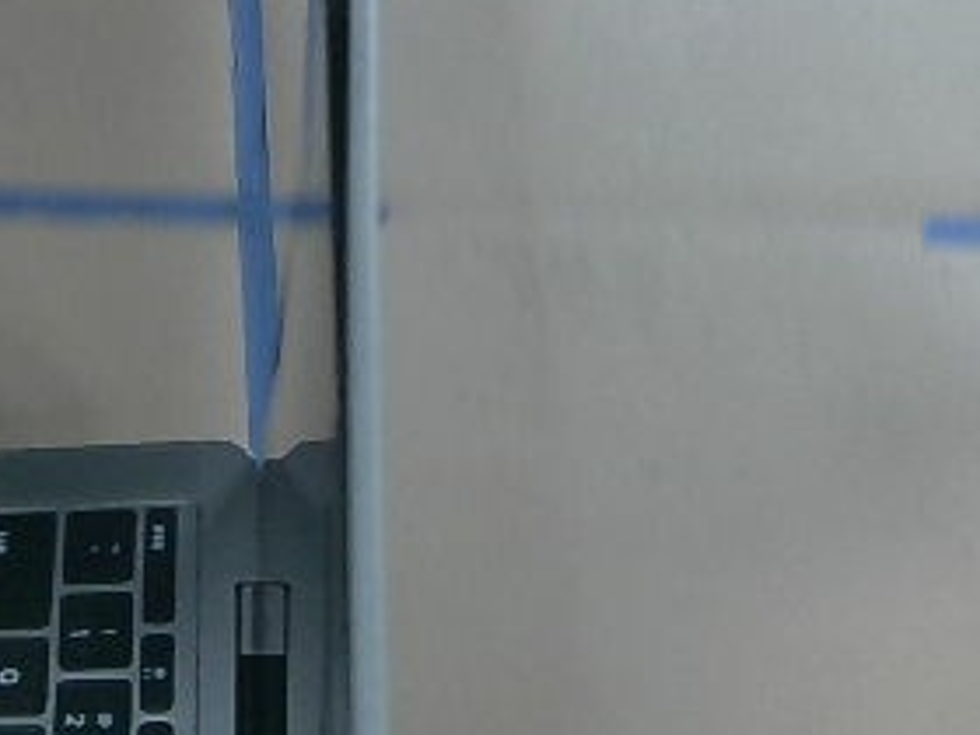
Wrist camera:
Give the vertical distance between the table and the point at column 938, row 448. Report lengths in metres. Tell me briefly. It's 0.000 m up.
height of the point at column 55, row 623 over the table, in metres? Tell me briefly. Its height is 0.043 m.
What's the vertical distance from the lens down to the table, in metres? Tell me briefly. The camera is at 0.409 m.
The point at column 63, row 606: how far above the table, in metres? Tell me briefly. It's 0.044 m up.
